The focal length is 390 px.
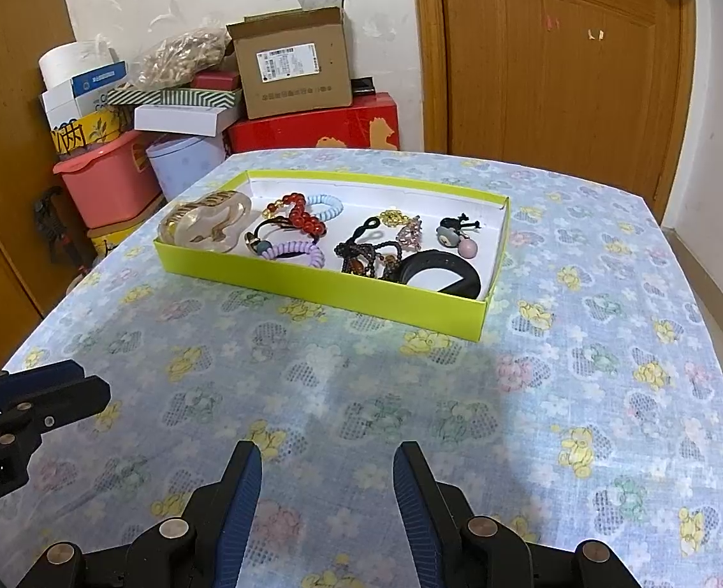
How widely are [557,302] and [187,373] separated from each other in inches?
10.44

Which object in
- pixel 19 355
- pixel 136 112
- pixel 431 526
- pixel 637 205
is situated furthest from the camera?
pixel 136 112

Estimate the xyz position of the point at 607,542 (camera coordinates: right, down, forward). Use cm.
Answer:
(12.5, 11.2, 13.4)

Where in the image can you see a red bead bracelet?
[303, 219]

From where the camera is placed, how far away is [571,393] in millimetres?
205

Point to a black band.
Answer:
[440,271]

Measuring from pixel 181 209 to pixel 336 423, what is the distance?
23.2 centimetres

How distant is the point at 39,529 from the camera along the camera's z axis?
14.0 centimetres

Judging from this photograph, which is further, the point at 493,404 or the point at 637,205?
the point at 637,205

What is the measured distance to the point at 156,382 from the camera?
22.9cm

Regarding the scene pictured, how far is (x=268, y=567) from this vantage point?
0.141 meters

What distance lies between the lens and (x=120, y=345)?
0.260 meters

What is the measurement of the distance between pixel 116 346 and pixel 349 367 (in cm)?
18.5

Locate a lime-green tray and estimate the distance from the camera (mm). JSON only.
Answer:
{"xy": [327, 295], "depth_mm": 266}

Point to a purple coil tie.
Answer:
(296, 253)

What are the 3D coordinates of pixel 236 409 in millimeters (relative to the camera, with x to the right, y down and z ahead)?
(-71, 65, 210)

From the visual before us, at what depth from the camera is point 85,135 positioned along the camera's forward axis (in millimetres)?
707

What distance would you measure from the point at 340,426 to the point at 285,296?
4.71 inches

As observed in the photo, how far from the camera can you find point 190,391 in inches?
8.73

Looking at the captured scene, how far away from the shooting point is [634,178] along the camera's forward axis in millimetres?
1047

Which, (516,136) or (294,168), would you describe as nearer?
(294,168)
